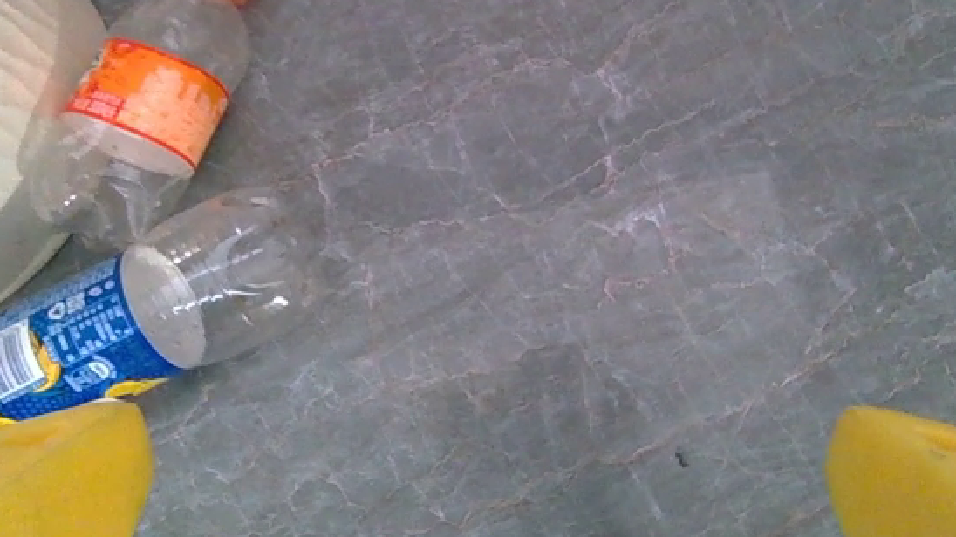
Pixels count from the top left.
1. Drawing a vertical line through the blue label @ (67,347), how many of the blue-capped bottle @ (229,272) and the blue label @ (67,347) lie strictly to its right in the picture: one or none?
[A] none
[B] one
B
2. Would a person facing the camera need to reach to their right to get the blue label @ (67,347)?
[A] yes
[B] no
A
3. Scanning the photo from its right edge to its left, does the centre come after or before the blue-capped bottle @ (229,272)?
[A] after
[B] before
B
